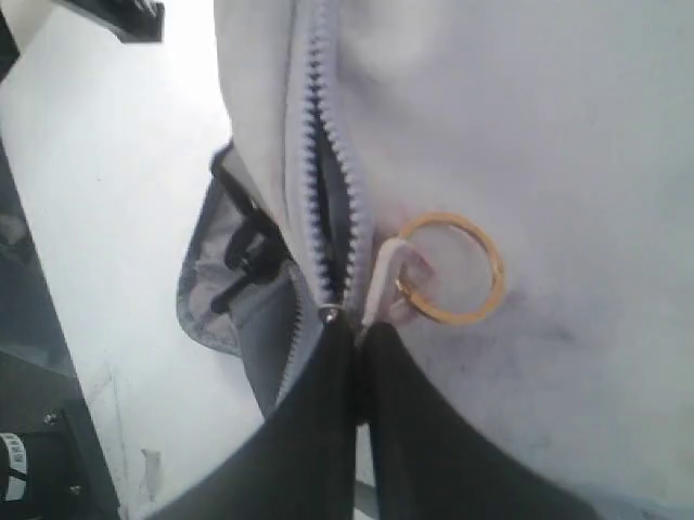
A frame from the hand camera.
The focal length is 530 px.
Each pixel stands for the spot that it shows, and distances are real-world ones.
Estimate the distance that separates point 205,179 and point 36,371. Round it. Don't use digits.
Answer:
Twenty-five centimetres.
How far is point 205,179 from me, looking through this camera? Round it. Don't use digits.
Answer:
Forty-eight centimetres.
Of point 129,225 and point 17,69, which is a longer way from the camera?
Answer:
Point 17,69.
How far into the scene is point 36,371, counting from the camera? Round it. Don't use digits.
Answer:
Fifty-two centimetres.
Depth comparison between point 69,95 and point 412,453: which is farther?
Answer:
Point 69,95.
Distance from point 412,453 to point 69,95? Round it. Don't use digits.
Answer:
Seventy-two centimetres.
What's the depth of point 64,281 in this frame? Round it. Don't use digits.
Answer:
Fifty-five centimetres.
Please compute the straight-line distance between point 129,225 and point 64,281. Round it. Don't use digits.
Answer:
Ten centimetres.
